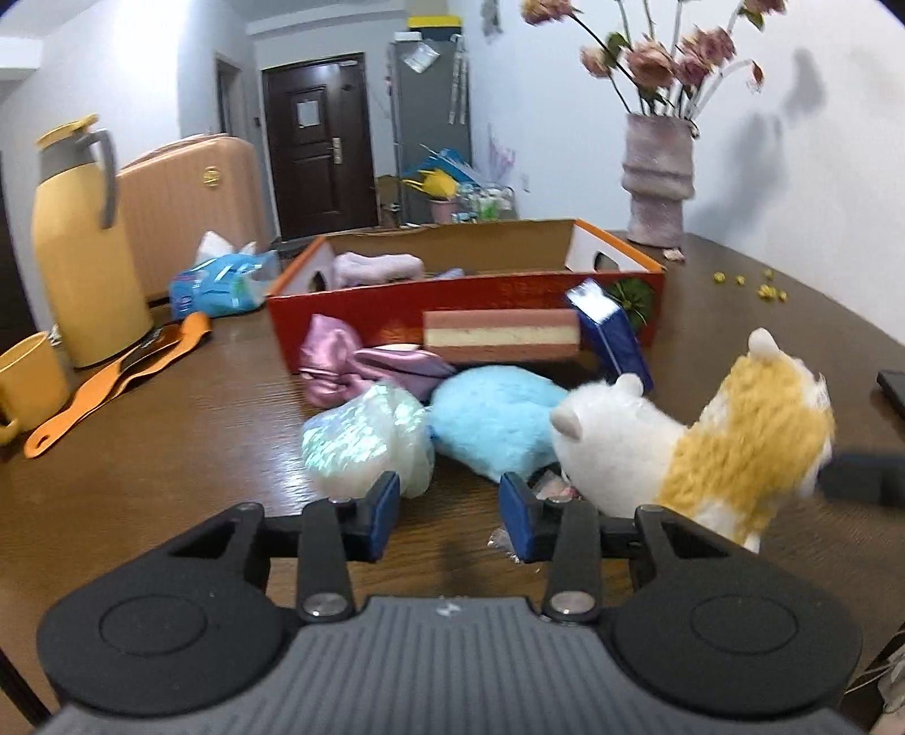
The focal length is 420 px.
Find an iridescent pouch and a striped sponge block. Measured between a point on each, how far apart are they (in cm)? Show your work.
Iridescent pouch: at (362, 441), depth: about 18.4 cm
Striped sponge block: at (501, 337), depth: about 25.9 cm
Gap across the image: about 8.8 cm
Depth gap = 25.9 - 18.4 = 7.5 cm
Straight-line distance = sqrt(gap across the image^2 + depth gap^2) = sqrt(8.8^2 + 7.5^2) = 11.6 cm
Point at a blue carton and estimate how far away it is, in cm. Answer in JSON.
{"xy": [611, 334], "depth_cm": 24.7}
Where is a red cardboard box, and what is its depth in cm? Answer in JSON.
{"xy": [396, 311], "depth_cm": 31.7}
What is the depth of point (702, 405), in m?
0.269
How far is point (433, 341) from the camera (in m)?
0.257
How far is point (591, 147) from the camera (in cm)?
121.5
